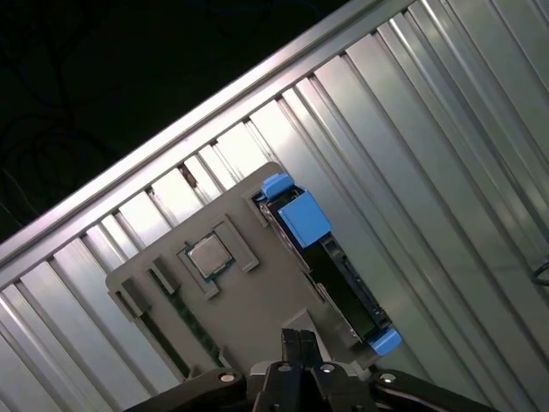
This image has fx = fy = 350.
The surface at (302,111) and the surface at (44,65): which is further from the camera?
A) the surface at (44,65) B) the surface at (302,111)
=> A
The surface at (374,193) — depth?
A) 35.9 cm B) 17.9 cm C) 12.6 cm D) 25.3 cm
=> A
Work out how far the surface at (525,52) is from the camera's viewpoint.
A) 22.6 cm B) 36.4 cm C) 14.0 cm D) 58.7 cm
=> B
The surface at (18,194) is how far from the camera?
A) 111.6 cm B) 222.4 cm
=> A
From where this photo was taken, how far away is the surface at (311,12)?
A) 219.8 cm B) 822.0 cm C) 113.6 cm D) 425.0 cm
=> C
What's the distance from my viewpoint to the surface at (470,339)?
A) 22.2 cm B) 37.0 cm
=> B
